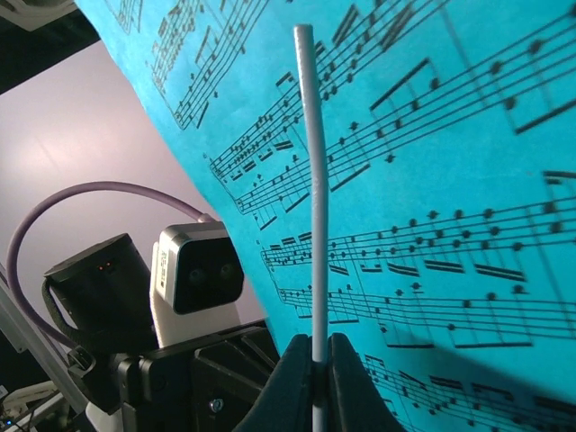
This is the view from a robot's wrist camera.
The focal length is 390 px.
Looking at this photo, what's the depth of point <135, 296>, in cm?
26.6 cm
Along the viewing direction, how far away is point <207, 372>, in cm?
18.8 cm
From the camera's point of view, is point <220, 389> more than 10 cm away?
Yes
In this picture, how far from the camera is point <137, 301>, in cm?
26.6 cm
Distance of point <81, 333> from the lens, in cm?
26.1 cm
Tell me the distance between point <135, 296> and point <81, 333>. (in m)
0.040 m
